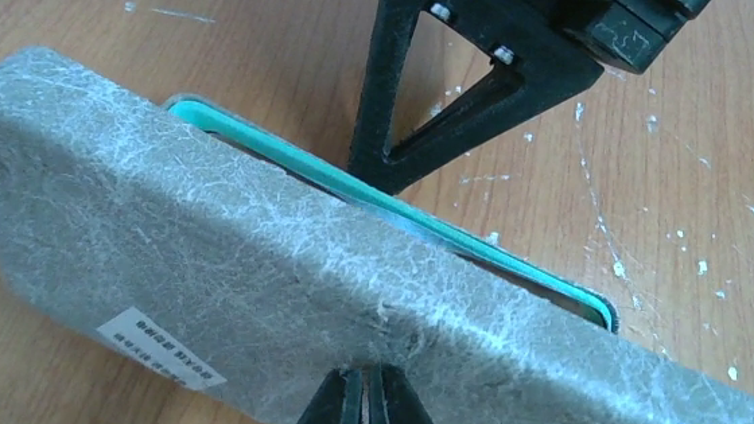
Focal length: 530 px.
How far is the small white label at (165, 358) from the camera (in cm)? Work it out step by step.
Physical size ≈ 2.8 cm
Endpoints: (113, 317), (204, 389)
Apparent size = √((204 - 113)² + (389 - 317)²) = 116 px
Depth = focal length · physical size / apparent size = 530 · 2.8 / 116 = 12.8 cm
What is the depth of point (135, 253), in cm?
9.6
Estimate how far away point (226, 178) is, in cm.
8.6
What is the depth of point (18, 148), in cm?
8.7
